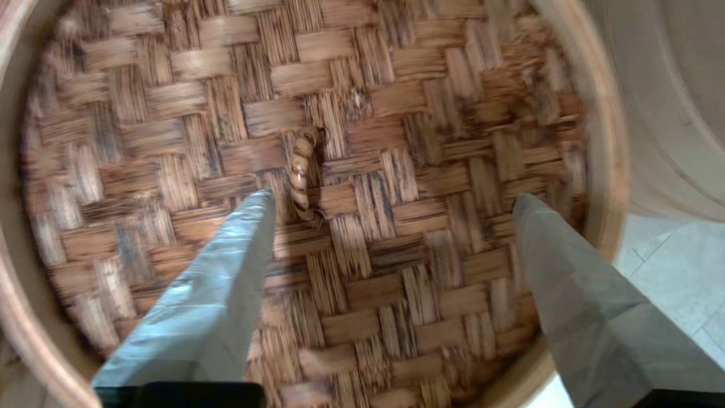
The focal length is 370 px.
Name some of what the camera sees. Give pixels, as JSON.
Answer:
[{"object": "lid", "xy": [396, 85]}]

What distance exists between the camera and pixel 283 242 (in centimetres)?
15.7
